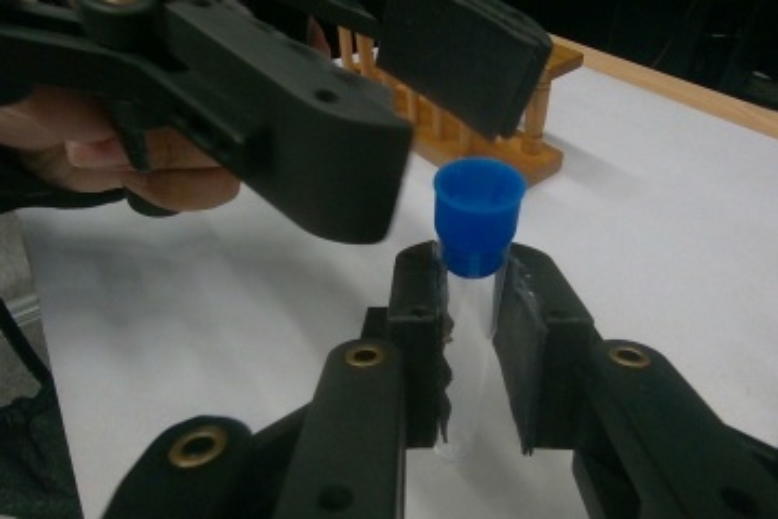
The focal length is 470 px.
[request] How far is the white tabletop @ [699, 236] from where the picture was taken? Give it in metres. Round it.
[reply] around 0.29 m
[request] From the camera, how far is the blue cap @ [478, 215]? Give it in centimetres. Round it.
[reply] around 7 cm
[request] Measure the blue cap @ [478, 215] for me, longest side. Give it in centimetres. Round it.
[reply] around 2 cm
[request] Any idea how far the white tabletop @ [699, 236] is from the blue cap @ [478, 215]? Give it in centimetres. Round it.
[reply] around 28 cm
